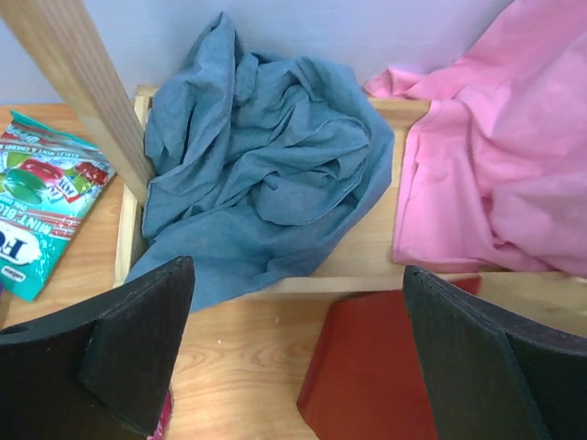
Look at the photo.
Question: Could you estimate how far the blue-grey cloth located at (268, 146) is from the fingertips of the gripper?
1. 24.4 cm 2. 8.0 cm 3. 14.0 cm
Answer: 1. 24.4 cm

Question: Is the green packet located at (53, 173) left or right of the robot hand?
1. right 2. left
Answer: 2. left

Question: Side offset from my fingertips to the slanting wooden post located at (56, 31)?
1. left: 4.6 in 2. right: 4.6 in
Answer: 1. left: 4.6 in

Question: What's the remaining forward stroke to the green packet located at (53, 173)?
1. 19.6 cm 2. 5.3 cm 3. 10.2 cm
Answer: 1. 19.6 cm

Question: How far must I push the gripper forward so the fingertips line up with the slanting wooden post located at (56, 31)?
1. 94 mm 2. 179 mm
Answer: 1. 94 mm

